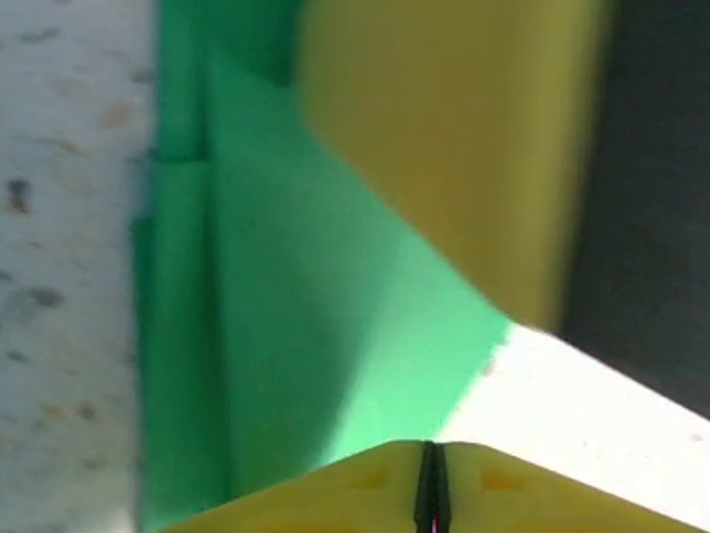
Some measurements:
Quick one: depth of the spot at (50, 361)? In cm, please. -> 8.3
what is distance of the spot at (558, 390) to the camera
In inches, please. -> 5.8
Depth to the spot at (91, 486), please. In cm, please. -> 9.2
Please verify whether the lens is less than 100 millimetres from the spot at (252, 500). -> Yes.
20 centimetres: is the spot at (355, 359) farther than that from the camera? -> No.
